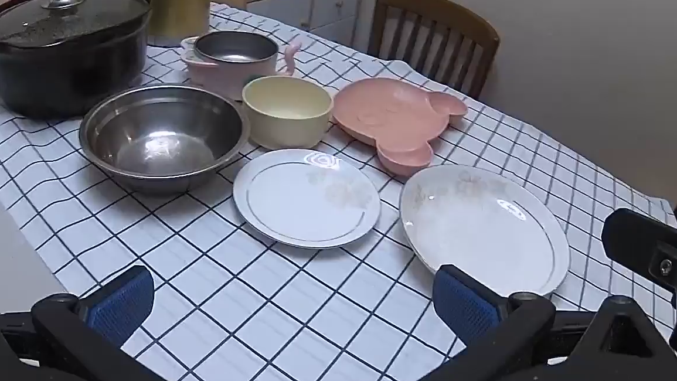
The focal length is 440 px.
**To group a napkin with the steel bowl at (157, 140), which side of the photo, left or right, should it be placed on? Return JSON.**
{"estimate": "left"}

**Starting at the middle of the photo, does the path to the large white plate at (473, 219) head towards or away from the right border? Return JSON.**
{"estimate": "towards"}

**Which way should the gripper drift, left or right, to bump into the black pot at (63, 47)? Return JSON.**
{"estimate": "left"}

